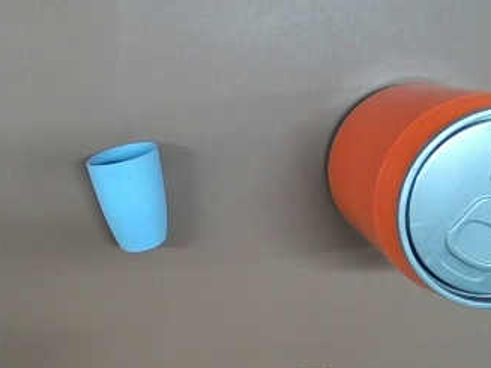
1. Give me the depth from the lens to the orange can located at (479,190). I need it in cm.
About 44.9 centimeters from the camera.
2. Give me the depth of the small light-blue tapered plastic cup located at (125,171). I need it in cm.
About 59.8 centimeters from the camera.
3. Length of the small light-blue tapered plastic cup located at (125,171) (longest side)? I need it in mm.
Somewhere around 121 millimeters.
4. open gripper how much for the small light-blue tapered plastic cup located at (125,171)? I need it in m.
Around 0.069 meters across.
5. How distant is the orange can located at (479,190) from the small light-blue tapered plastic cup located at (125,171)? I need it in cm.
The distance is about 32.3 centimeters.
